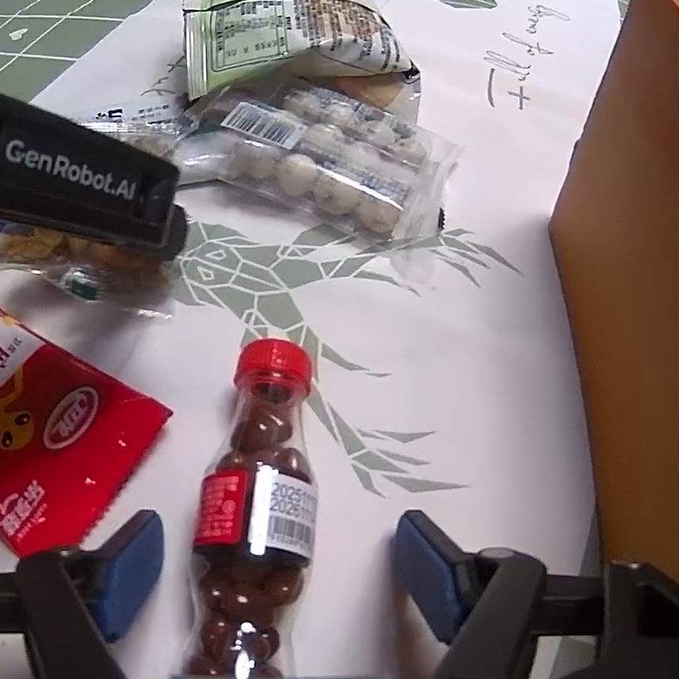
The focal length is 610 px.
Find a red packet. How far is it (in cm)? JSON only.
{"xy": [36, 435], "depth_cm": 17.4}
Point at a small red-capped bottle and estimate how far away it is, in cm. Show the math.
Pixel: (256, 526)
Edge pixels: (200, 502), (315, 518)
Span in pixels = √((315 − 200)² + (518 − 502)²) = 116 px
Actual span ≈ 2.6 cm
Depth = focal length × actual span / span in pixels = 610 × 2.6 / 116 = 13.7 cm
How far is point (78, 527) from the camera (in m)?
0.163
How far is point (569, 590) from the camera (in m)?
0.082
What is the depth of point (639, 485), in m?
0.145
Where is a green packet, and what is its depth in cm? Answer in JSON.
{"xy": [256, 16], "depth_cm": 21.3}
